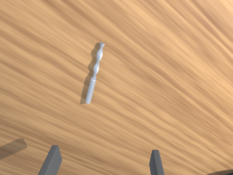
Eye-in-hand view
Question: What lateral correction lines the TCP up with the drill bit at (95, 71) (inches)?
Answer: Approximately 0.8 in to the left.

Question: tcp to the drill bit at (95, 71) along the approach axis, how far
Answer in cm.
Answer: Close to 9.5 cm.

